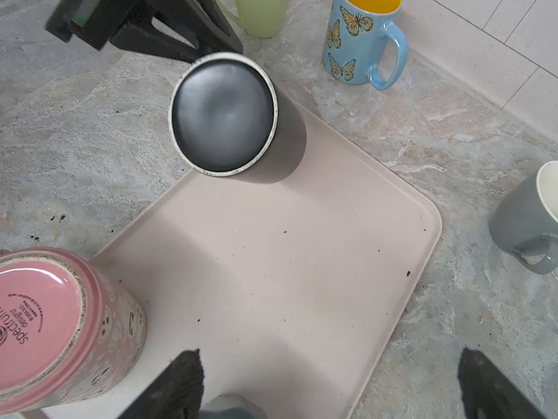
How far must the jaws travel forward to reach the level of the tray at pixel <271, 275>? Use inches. 8
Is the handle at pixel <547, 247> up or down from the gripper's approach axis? down
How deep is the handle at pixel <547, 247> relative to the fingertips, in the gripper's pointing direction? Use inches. 8
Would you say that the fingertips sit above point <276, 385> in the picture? yes
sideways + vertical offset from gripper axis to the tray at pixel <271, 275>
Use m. left: 0.06 and down: 0.15
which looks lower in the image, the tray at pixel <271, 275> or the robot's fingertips the robot's fingertips
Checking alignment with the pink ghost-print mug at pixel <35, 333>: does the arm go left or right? left
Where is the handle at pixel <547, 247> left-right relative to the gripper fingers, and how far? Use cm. right: 23
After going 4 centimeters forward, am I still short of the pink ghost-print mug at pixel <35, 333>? yes
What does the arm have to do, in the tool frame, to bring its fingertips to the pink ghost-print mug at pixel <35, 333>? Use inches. left: 7, down: 3 and forward: 3
